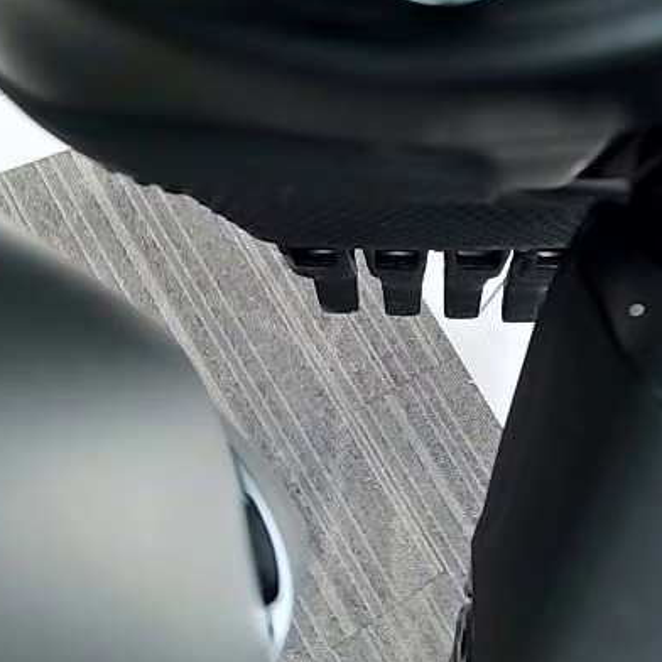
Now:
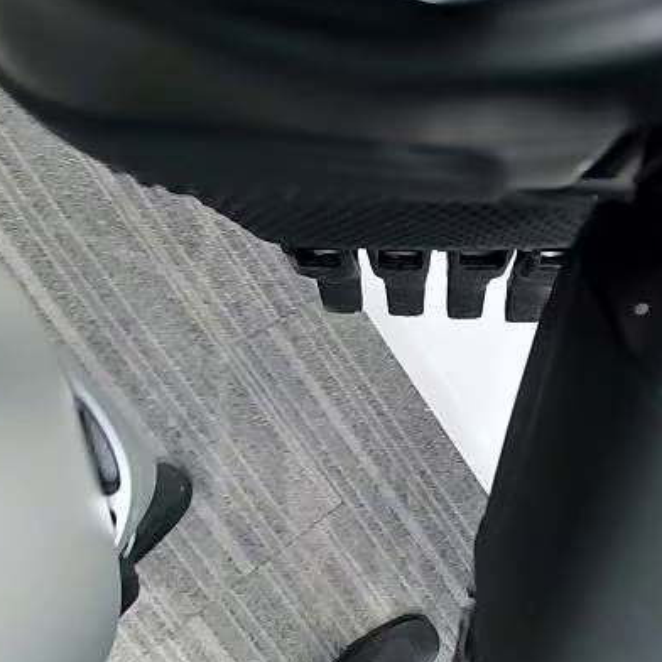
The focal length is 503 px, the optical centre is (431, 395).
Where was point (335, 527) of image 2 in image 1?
[435, 596]
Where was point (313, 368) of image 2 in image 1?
[423, 435]
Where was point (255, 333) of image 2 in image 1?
[373, 399]
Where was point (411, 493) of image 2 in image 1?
hidden
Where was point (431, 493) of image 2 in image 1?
hidden
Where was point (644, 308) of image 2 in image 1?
on the gripper
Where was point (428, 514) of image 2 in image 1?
hidden
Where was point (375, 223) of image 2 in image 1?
on the gripper
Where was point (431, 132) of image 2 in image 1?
on the gripper
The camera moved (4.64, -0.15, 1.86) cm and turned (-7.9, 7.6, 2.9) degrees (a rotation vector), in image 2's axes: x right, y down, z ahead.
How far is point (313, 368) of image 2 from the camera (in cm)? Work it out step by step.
In image 1: (423, 435)
Lens distortion: small
Without the rotation = (423, 435) rotated by (7.9, -7.6, -2.9) degrees = (356, 368)
Disparity in x = 356 − 313 = 43 px
Pixels from centre = 356 − 431 = -75 px
Depth = (focal length × move right − pixels from centre × move ahead) / disparity = (503 × 4.64 − (-75) × 1.86) / 43 = (2333.92 − (-139.5)) / 43 = 2473.42 / 43 = 57.5 cm
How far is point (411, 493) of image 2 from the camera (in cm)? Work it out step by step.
In image 1: hidden, so can't triangulate
Depth ≈ 59.5 cm
